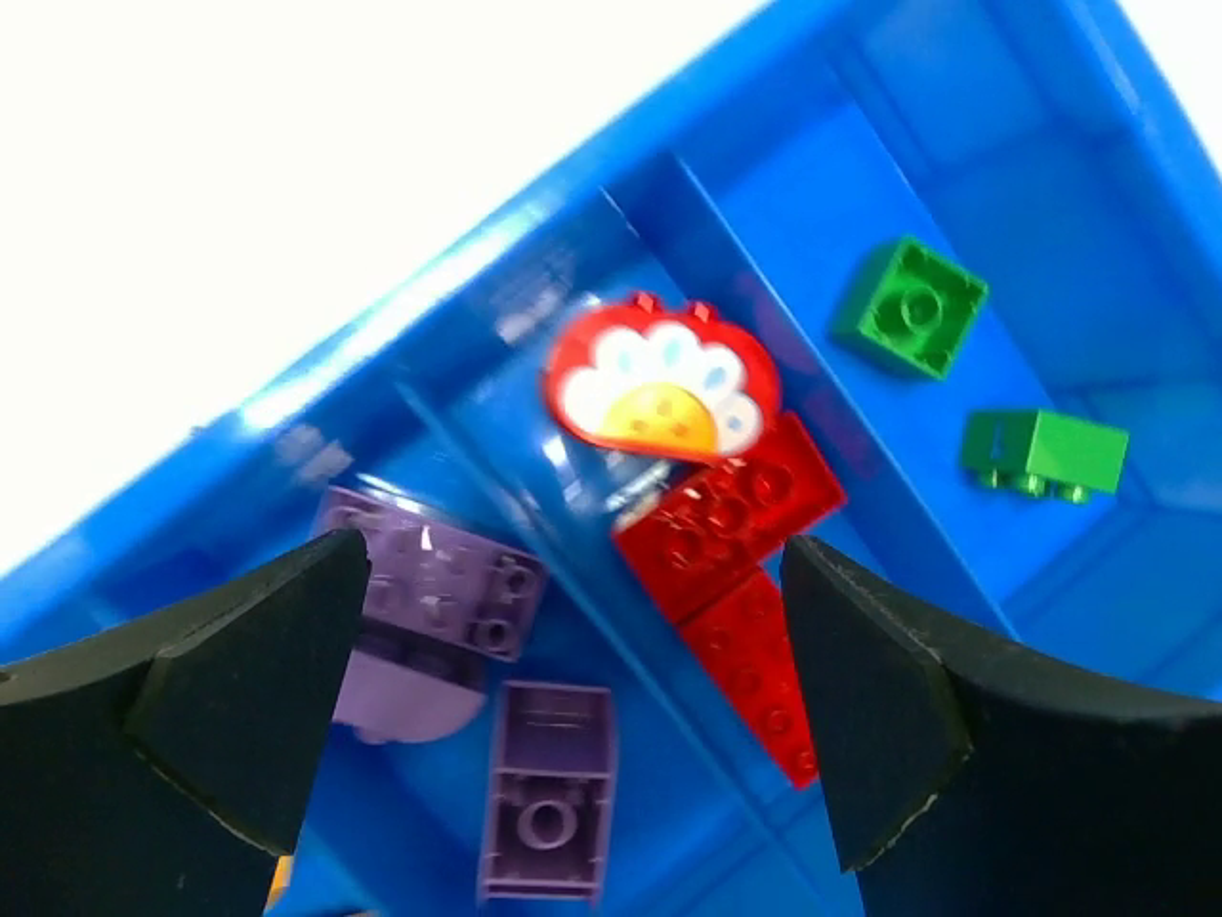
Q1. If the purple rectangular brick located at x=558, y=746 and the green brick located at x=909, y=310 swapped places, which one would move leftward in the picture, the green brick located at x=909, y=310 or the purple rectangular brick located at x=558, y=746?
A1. The green brick

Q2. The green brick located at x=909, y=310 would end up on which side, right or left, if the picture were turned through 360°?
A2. Right

